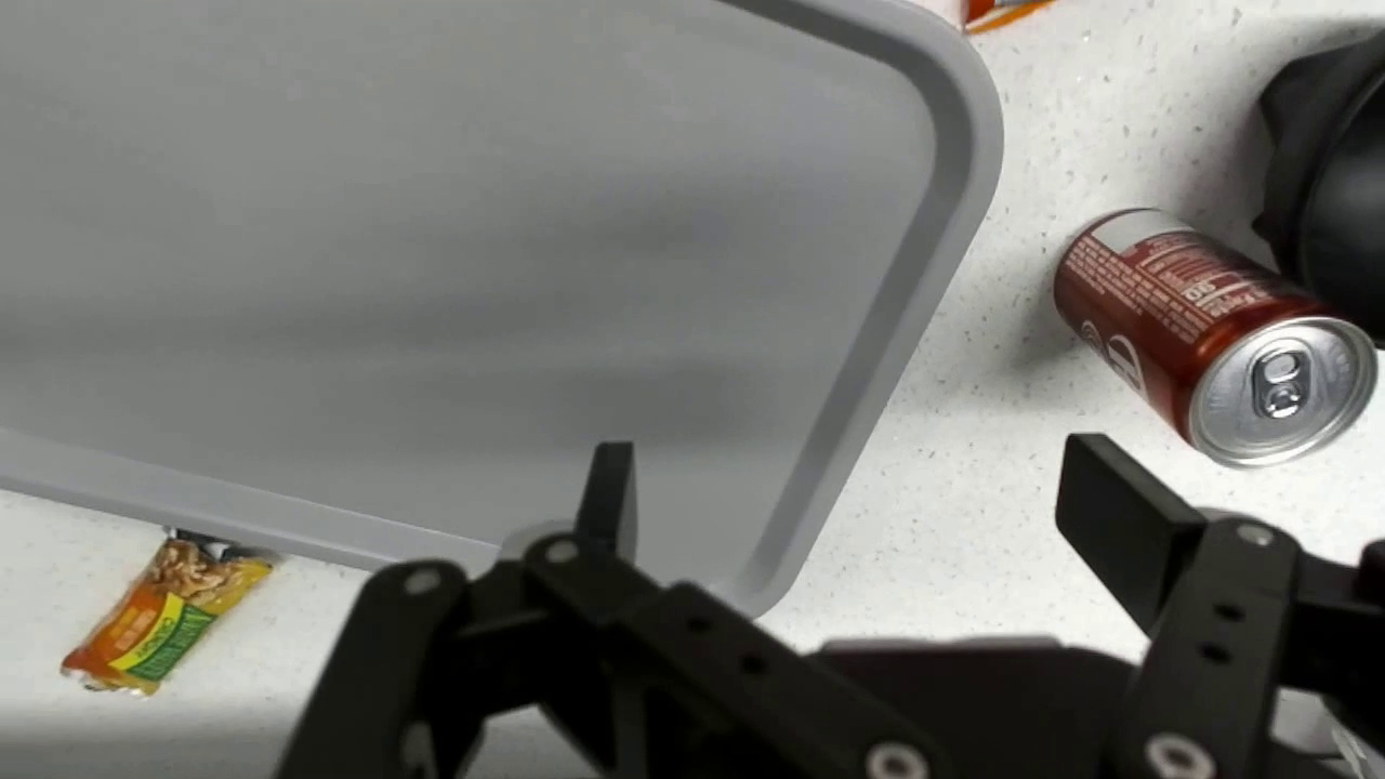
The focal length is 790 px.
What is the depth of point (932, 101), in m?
0.290
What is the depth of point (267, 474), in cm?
36.8
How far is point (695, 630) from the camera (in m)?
0.090
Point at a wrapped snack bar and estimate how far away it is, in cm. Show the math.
Location: (161, 617)
Endpoints: (133, 585), (199, 640)
Span in the image = √((199 - 133)² + (640 - 585)²) = 86 px
True span ≈ 4.0 cm
Depth = focal length · true span / span in the image = 790 · 4.0 / 86 = 36.7 cm
